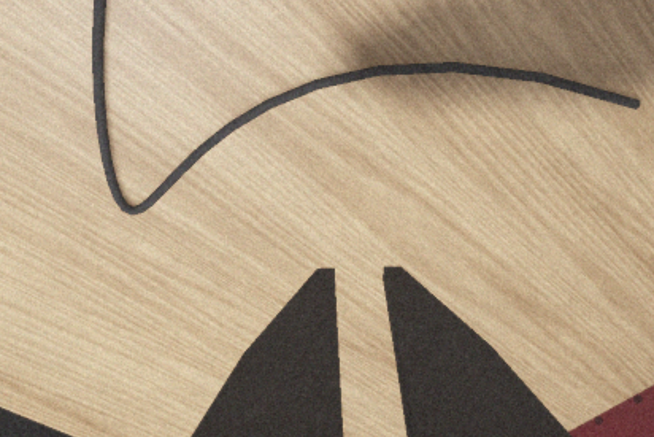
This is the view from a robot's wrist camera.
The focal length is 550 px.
The side-to-side move that centers the gripper on pixel (x=0, y=339) is 0.180 metres to the left.
For the fingertips to be even with pixel (x=0, y=339), the arm must advance 0.096 metres.
